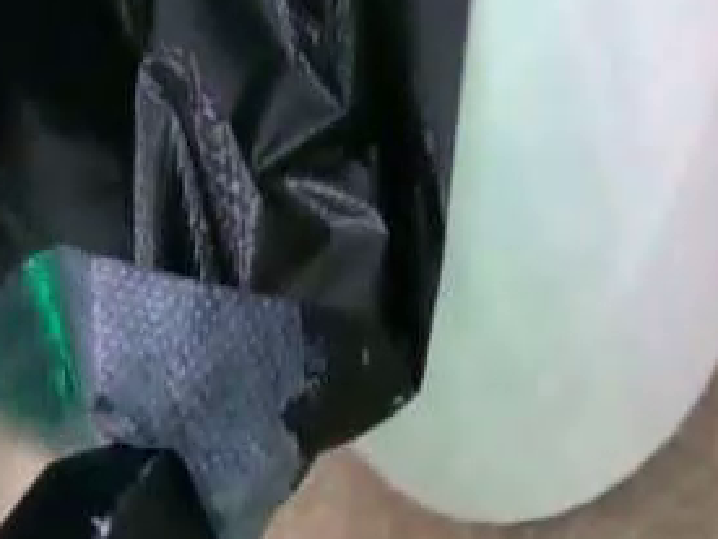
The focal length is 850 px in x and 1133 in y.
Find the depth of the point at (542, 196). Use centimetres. 22 centimetres
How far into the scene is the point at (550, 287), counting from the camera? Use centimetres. 24 centimetres
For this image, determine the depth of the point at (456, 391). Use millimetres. 273 millimetres
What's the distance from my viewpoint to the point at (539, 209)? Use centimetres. 22 centimetres
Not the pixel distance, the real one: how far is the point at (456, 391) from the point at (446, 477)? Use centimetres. 5 centimetres
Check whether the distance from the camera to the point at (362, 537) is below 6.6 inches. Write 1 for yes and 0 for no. 0
